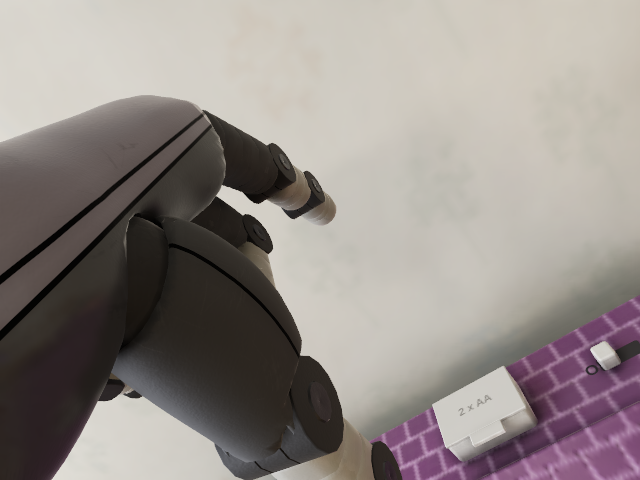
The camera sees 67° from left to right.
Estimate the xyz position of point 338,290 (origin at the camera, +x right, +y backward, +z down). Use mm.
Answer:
(15, -401, 42)

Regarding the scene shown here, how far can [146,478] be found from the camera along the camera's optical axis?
499mm

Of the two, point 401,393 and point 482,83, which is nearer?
point 482,83

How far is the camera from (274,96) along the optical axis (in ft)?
1.076

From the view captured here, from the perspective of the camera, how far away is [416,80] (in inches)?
12.84

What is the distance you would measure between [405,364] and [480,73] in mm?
255

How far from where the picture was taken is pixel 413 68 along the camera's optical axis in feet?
1.059

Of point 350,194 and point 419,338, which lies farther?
point 419,338

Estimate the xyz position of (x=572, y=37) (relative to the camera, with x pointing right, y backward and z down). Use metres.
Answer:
(0.166, -0.317, -0.133)

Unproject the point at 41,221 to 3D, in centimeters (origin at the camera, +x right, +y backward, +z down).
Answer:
(-3.4, -5.9, -0.2)

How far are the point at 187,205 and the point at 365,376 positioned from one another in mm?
376

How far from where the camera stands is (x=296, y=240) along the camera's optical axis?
0.379m

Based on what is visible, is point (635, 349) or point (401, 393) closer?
point (635, 349)

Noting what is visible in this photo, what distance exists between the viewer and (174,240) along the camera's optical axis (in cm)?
7.8

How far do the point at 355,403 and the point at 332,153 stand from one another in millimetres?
247

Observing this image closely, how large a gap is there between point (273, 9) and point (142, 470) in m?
0.451

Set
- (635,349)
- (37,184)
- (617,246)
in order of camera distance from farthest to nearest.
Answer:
(617,246) > (635,349) > (37,184)

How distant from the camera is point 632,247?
0.392m

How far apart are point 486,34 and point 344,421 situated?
0.287 metres

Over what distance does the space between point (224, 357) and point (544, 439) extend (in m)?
0.313

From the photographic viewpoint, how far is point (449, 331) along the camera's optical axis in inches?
16.72

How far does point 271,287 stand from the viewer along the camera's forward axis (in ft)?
0.297

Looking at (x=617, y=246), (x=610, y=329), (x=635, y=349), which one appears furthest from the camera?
(x=617, y=246)
